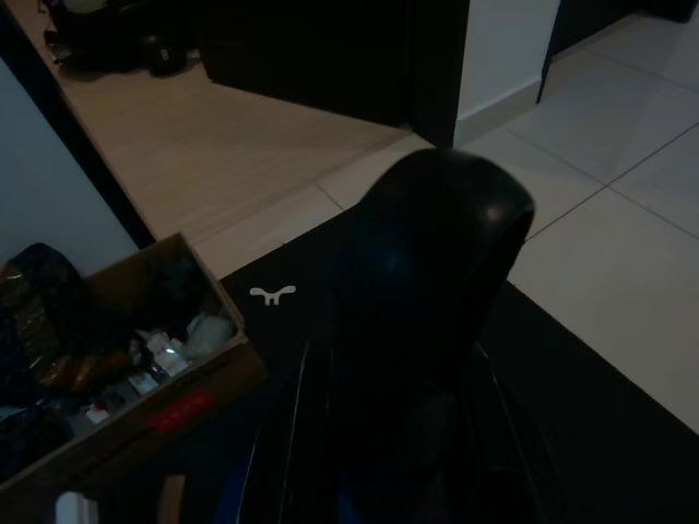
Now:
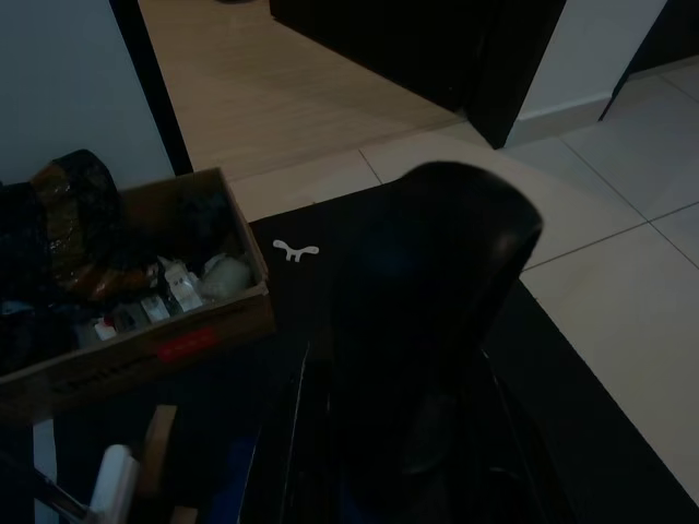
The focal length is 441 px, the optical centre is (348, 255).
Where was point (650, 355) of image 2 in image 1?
[637, 312]
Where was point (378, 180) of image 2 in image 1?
[340, 208]
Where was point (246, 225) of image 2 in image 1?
[216, 282]
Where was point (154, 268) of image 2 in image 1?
[134, 343]
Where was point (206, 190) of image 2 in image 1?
[172, 256]
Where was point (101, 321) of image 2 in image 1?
[92, 407]
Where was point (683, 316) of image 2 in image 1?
[659, 267]
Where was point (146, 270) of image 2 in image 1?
[128, 346]
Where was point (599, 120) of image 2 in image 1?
[536, 103]
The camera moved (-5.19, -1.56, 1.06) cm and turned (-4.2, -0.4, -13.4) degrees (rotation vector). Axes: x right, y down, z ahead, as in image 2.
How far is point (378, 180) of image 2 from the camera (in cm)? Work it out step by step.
In image 1: (340, 208)
Lens distortion: small
Without the rotation = (340, 208) rotated by (4.2, 0.4, 13.4) degrees = (358, 175)
Shift in x = 358 - 378 = -20 px
Pixels from centre = 358 - 348 = 10 px
Depth = (focal length * move right - pixels from centre * move ahead) / shift = (441 * (-5.19) - 10 * 1.06) / (-20) = (-2288.79 - 10.6) / (-20) = -2299.39 / (-20) = 115.0 cm
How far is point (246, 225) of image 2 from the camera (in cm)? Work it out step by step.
In image 1: (216, 282)
Lens distortion: small
Without the rotation = (216, 282) rotated by (4.2, 0.4, 13.4) degrees = (220, 219)
Shift in x = 220 - 246 = -26 px
Pixels from centre = 220 - 348 = -128 px
Depth = (focal length * move right - pixels from centre * move ahead) / shift = (441 * (-5.19) - (-128) * 1.06) / (-26) = (-2288.79 - (-135.68)) / (-26) = -2153.11 / (-26) = 82.8 cm
